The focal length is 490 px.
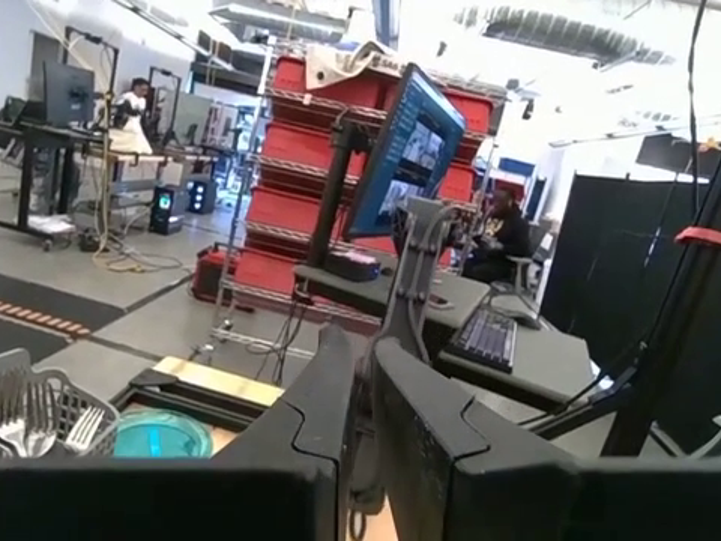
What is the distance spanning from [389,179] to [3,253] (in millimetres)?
3336

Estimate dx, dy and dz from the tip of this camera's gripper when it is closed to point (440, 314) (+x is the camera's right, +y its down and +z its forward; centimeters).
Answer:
(18.8, 8.7, 107.8)

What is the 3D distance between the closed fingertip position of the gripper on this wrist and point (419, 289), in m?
0.439

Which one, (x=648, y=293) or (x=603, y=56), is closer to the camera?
(x=648, y=293)

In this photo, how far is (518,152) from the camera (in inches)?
208.93

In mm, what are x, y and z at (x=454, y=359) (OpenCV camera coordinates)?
(213, 207, 1143)

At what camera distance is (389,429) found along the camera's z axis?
9.1cm

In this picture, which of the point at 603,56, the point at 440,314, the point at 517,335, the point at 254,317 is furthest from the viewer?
the point at 603,56

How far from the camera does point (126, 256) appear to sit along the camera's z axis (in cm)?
396.7

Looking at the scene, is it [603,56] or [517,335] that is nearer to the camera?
[517,335]

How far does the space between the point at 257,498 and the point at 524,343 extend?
1428 mm

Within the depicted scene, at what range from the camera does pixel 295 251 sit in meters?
2.607

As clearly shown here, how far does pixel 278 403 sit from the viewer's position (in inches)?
2.76

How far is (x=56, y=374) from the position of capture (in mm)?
472

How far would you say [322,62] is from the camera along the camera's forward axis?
94.01 inches

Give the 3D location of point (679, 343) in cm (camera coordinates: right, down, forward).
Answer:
(42.4, 9.8, 68.0)

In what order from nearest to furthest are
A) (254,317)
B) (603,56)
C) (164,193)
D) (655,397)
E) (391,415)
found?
(391,415) < (655,397) < (254,317) < (603,56) < (164,193)

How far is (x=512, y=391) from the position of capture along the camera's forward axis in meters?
1.093

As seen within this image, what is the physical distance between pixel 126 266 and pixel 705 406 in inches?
152.47

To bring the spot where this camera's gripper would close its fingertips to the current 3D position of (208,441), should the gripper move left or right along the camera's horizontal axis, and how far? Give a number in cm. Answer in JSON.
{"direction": "left", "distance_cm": 22.5}

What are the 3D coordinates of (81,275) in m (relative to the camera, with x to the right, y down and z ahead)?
(-1.979, 0.037, 3.298)

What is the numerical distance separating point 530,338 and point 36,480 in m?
1.490

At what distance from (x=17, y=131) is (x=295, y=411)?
4367 mm

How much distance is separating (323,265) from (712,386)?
2468mm

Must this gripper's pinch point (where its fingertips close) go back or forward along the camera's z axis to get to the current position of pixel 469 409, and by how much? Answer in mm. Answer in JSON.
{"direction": "back", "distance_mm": 37}

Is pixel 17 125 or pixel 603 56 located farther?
pixel 603 56

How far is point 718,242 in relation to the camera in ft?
2.106
